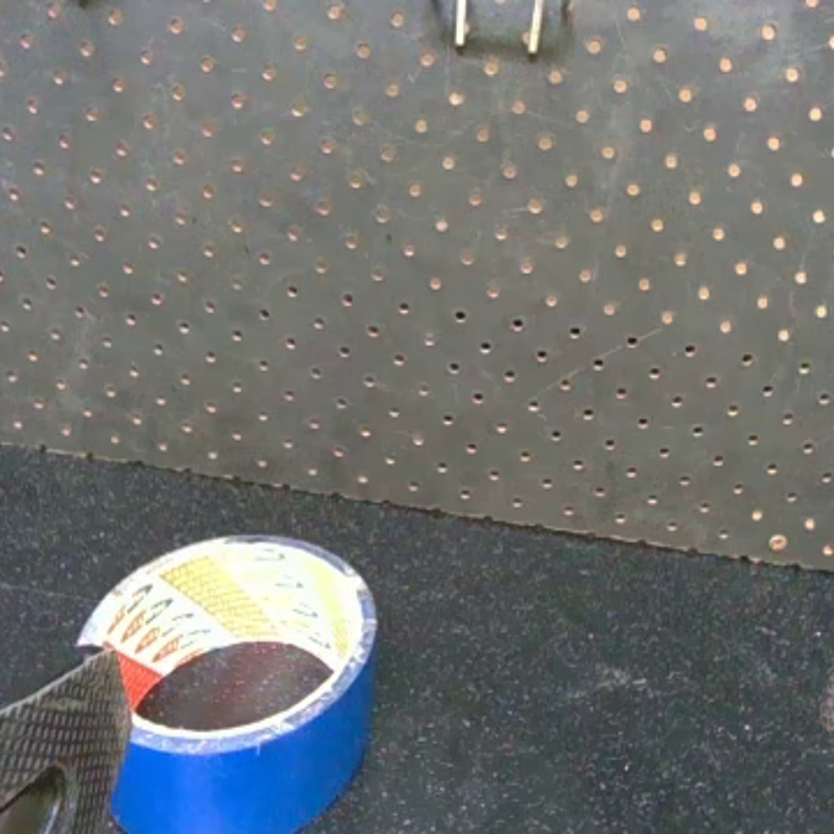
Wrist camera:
Robot, is the pegboard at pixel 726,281 under 40 centimetres from your finger tips? Write 1 for yes and 0 for no.
1

In a straight line, how far is the tape roll at pixel 237,626 from the fingertips? Measure in cm. Round it. Don't use digits.
Twenty-two centimetres.

